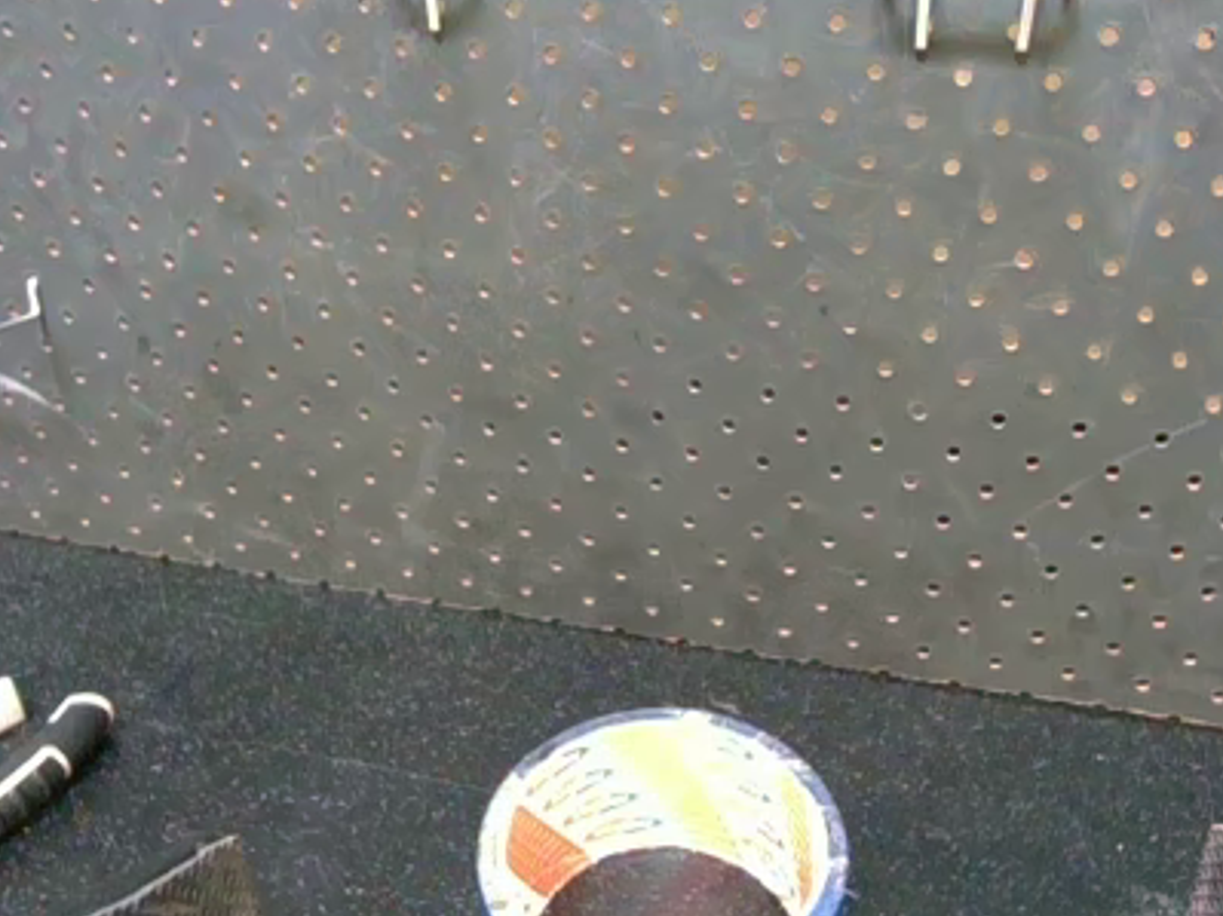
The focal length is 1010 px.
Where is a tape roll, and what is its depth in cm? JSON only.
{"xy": [660, 779], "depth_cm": 28.9}
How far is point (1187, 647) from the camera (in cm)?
34.4
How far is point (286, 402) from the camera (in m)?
0.392
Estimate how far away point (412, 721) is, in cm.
35.1
